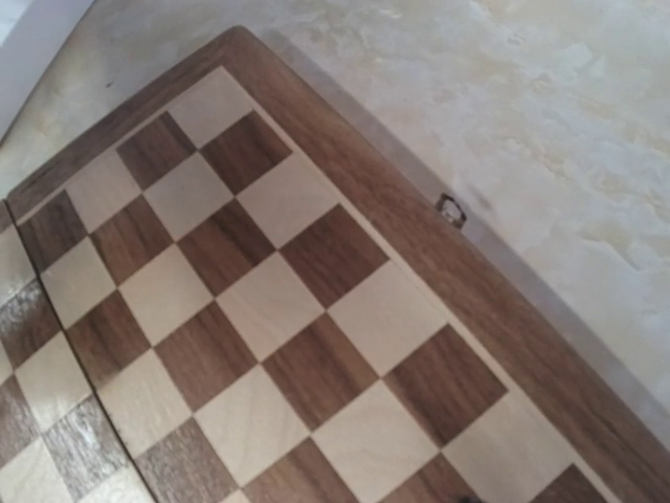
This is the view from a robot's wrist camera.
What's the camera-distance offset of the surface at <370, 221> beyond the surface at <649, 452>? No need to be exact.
Along the depth axis, the surface at <370, 221> lies beyond the surface at <649, 452> by 0.05 m.
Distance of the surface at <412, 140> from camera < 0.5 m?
Yes
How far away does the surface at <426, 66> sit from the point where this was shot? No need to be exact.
Measured from the camera, the surface at <426, 66> is 0.25 m away.
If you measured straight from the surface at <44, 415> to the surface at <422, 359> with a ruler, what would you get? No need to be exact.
A string stretched from the surface at <44, 415> to the surface at <422, 359> would measure 0.15 m.
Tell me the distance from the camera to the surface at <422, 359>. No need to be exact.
The distance from the camera to the surface at <422, 359> is 0.18 m.
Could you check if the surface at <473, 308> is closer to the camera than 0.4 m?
Yes
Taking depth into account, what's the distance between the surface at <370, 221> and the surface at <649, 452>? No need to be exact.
Measured point to point, the surface at <370, 221> and the surface at <649, 452> are 0.13 m apart.
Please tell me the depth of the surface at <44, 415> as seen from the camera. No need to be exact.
The depth of the surface at <44, 415> is 0.19 m.
